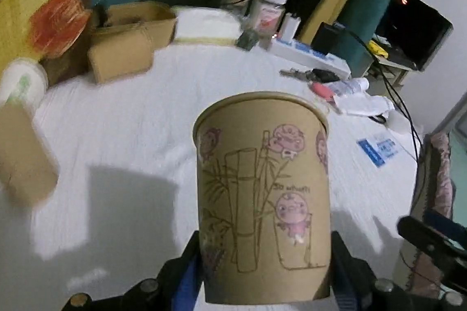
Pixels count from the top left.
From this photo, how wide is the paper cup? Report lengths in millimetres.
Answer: 55
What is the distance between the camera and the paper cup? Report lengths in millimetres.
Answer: 88
